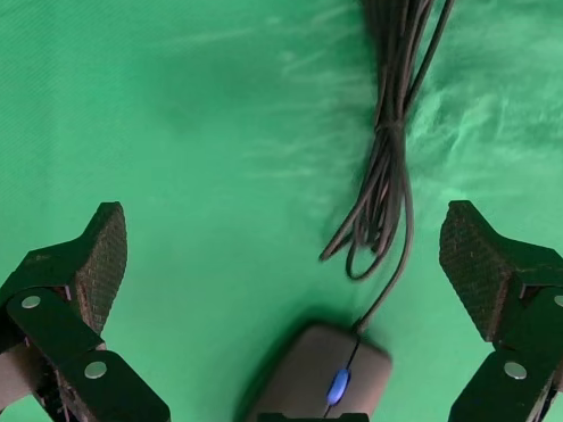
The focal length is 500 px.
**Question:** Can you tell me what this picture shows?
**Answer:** A dark computer mouse with its cable bundled up lies on a green surface, with two black gripper fingers reaching in from either side.

**Question:** How far back from the lens is the mouse at (325, 374)? [cm]
**Answer:** 26.2

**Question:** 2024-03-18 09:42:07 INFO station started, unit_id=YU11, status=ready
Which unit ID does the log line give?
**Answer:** The unit ID in the log line is YU11.

**Question:** Tell me the distance between the camera and pixel (115, 321). [cm]
**Answer:** 25.0

**Question:** From the camera, how far is pixel (504, 407)? [cm]
**Answer:** 7.7

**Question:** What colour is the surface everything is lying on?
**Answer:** Green

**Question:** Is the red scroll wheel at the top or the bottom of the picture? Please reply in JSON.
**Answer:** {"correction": "The scroll wheel is blue, not red", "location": "bottom"}

